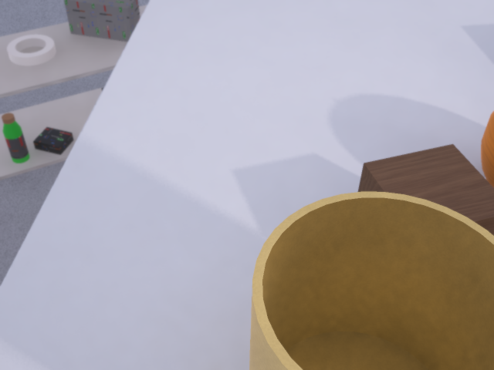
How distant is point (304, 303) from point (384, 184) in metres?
0.068

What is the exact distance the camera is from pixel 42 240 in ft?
0.983

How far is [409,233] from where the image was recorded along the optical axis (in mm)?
211

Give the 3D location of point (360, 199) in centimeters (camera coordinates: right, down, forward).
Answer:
(3.9, 0.5, 20.3)

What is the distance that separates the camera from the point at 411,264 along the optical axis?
220mm

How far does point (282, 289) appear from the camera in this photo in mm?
214

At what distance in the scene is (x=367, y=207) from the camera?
0.206 m

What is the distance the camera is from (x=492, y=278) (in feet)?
0.633

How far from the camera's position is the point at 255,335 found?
173mm

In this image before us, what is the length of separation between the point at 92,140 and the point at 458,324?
0.779ft

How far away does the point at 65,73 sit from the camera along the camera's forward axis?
144.5 cm

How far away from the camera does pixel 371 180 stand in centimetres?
27.0

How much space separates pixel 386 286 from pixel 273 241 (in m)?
0.069

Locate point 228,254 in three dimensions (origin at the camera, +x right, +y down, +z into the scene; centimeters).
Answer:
(-0.9, 3.5, 29.5)

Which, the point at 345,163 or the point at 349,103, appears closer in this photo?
the point at 345,163

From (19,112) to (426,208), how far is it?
169.5cm

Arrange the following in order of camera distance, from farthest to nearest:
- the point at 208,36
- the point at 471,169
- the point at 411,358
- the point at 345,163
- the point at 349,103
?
the point at 208,36
the point at 349,103
the point at 345,163
the point at 471,169
the point at 411,358

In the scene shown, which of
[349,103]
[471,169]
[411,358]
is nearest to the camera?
[411,358]

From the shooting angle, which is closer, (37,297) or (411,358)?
(411,358)

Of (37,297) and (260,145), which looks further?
(260,145)

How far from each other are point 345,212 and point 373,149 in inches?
6.34

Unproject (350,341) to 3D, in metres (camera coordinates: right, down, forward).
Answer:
(0.045, 0.068, 0.255)

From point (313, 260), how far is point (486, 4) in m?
0.386
